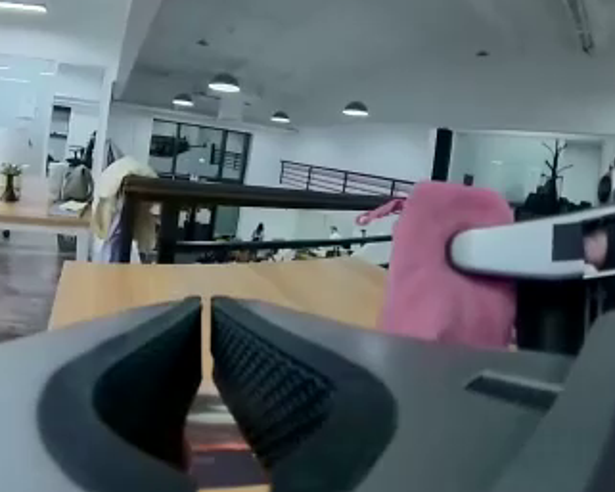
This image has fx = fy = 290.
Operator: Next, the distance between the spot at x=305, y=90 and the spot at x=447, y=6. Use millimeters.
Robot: 3804 millimeters
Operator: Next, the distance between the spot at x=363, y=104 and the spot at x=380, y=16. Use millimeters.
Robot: 2191 millimeters
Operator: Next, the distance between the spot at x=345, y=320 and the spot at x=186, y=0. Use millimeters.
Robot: 4398 millimeters
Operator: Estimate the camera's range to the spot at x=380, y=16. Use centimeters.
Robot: 338.9 centimeters
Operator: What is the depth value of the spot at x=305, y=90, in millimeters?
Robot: 6205 millimeters
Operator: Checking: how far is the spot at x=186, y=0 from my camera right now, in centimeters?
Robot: 280.1 centimeters
